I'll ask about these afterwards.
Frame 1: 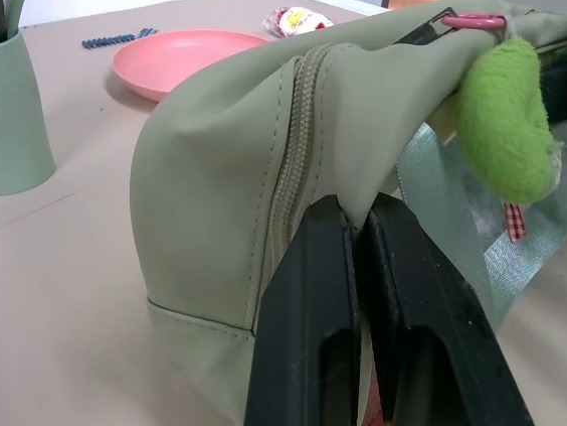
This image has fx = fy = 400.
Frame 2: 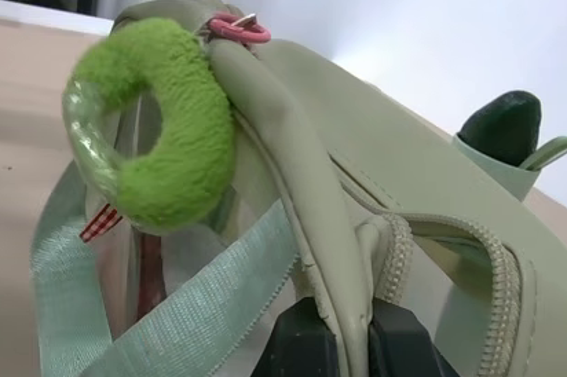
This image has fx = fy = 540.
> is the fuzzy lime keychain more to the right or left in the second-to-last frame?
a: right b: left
a
